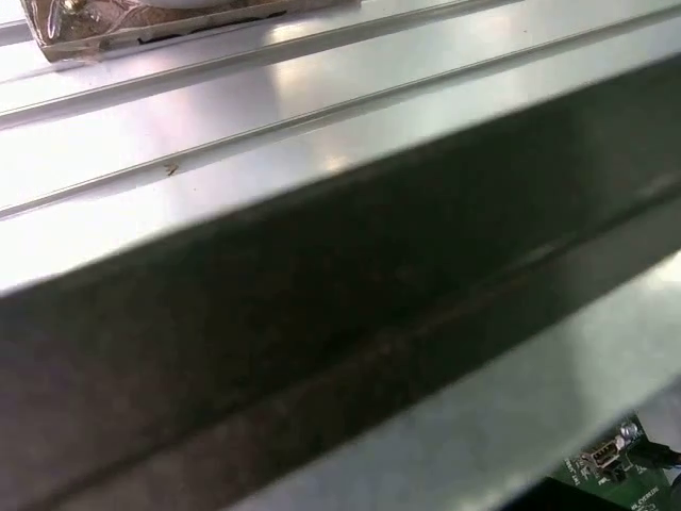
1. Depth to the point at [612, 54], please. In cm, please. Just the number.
26.8
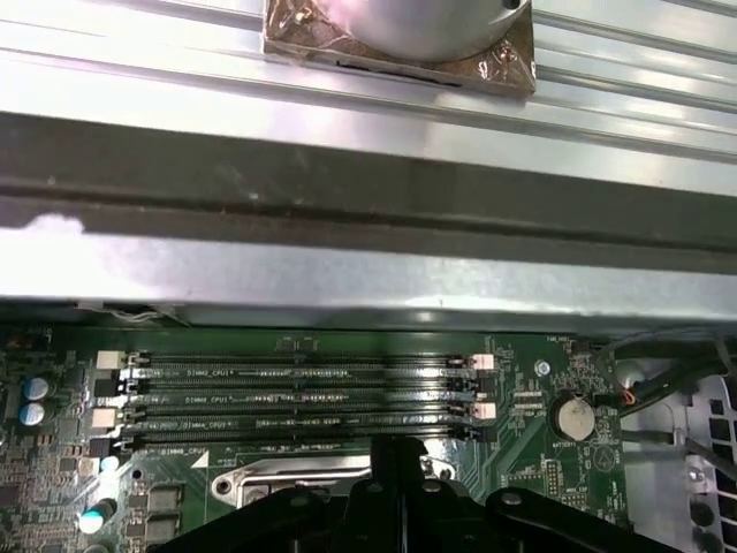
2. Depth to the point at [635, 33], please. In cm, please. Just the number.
30.6
